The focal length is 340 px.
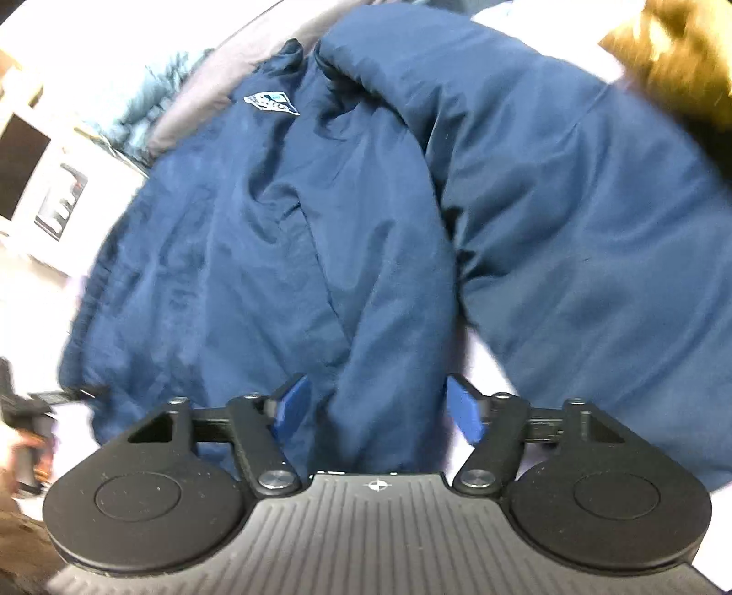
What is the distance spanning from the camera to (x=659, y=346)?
9.5cm

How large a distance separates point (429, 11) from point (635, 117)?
161mm

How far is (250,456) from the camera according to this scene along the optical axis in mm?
67

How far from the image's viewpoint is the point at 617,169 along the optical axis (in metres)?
0.119

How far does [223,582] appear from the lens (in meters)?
0.033

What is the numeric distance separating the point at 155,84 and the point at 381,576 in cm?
186.7

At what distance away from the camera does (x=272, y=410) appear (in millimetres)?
97

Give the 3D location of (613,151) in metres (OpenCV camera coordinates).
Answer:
(0.109, -0.072, 0.121)

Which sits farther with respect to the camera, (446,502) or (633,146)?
(633,146)

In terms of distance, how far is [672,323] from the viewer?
0.093 metres

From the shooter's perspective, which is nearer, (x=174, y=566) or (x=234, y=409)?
(x=174, y=566)

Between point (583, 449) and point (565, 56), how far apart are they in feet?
0.784

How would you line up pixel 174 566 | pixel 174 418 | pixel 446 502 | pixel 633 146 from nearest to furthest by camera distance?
pixel 174 566 < pixel 446 502 < pixel 174 418 < pixel 633 146

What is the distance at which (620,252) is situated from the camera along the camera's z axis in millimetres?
110

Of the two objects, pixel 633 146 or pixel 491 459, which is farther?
pixel 633 146

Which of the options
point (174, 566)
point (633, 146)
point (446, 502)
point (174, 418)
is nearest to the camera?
point (174, 566)

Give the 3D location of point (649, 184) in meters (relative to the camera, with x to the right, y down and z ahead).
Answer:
(0.119, -0.054, 0.110)

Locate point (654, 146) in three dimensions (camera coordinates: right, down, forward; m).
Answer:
(0.130, -0.076, 0.110)

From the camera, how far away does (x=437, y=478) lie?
0.198 ft

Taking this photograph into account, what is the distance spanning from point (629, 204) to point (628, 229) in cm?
1.3

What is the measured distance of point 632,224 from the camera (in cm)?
11.2

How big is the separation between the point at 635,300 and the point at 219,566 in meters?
0.142
